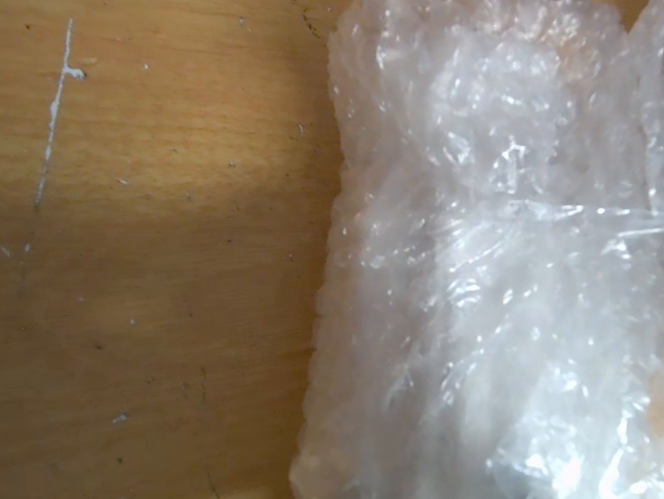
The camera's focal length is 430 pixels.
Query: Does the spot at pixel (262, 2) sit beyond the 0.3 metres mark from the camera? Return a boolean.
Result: false
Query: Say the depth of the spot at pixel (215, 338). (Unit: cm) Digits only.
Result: 15.2
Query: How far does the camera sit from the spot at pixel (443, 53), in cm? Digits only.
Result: 9.4
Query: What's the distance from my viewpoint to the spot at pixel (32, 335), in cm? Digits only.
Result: 14.2
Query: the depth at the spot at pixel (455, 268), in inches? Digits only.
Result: 3.3
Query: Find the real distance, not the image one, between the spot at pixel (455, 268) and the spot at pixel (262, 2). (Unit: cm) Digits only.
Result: 14.3
